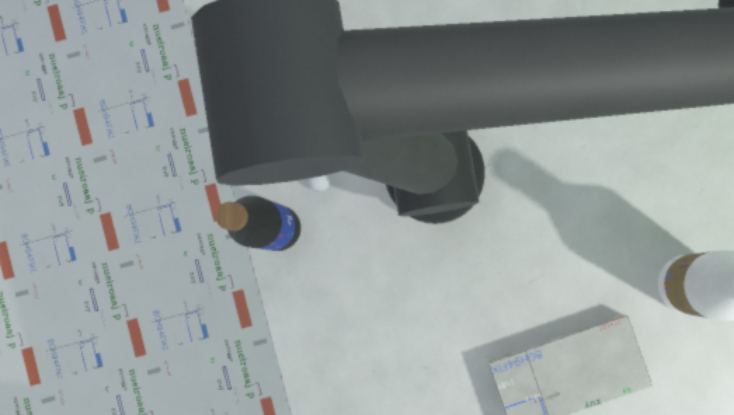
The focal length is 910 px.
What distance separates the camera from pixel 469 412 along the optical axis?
1.150 meters

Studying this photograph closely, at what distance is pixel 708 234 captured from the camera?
113.0 centimetres

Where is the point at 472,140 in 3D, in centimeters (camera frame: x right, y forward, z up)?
(13.2, 114.4, 8.4)

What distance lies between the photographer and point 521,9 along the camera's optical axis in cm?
118.2

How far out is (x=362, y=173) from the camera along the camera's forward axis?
78.3 centimetres

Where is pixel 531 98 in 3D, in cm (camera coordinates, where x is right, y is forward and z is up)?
(11.2, 62.0, 7.4)

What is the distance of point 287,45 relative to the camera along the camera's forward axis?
0.564 m

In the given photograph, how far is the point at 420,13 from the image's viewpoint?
3.931 feet

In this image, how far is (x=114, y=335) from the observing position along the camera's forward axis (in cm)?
188.9

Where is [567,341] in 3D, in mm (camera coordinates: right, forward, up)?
(246, 1100, -164)

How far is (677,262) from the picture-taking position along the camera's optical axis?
1068mm

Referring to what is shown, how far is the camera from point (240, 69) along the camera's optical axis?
56.3 cm
